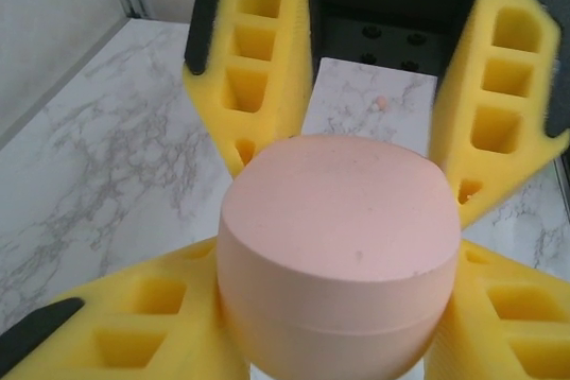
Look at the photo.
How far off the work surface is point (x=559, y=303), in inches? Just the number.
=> 13.1
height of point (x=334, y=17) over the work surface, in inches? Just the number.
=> 12.6
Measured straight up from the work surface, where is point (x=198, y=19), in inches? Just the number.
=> 13.5
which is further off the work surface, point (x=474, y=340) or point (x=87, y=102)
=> point (x=474, y=340)
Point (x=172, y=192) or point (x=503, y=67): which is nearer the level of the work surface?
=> point (x=172, y=192)
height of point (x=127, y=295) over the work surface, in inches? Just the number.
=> 13.1
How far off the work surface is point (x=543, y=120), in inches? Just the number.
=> 13.1
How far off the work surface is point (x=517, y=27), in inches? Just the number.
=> 13.5
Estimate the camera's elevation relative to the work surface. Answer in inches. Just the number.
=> 15.5
